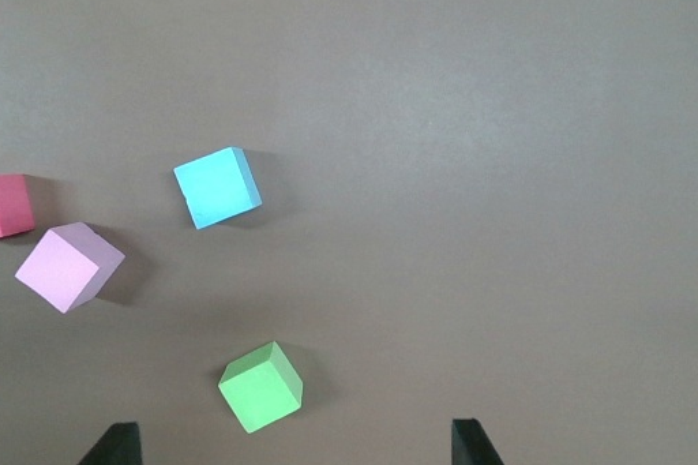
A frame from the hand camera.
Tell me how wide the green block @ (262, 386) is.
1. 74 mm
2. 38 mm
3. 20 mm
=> 1
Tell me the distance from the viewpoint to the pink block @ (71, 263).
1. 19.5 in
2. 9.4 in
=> 1
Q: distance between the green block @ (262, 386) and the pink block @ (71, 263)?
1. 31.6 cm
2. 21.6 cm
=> 2
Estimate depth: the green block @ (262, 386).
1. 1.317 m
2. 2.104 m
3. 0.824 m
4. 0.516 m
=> 4
